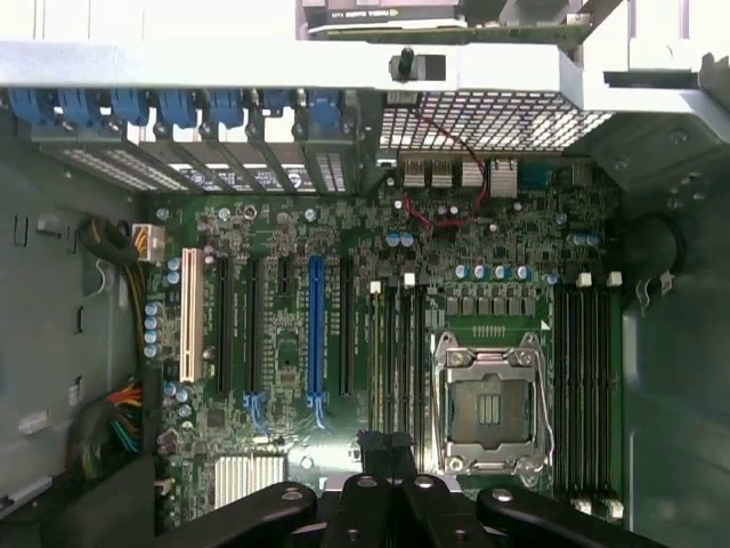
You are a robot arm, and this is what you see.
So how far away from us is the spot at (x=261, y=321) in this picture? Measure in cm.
Close to 30.2 cm.
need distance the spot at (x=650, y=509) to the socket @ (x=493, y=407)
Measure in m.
My estimate is 0.111 m.
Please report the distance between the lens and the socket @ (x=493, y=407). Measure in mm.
Somewhere near 300 mm.
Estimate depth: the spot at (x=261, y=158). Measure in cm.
About 22.6 cm.
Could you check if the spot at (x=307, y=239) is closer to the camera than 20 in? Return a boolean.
True
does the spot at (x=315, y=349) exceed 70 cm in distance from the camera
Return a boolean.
False
